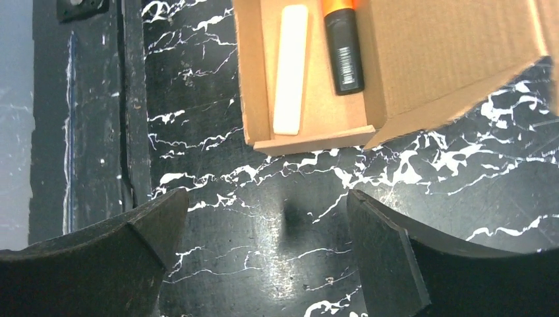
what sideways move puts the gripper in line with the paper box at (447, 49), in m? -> right: 0.098
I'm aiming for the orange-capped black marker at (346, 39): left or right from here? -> right
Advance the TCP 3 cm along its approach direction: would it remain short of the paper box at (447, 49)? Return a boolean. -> True
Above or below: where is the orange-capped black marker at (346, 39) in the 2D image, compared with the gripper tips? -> Above
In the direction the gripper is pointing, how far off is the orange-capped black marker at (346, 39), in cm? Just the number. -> 15.7
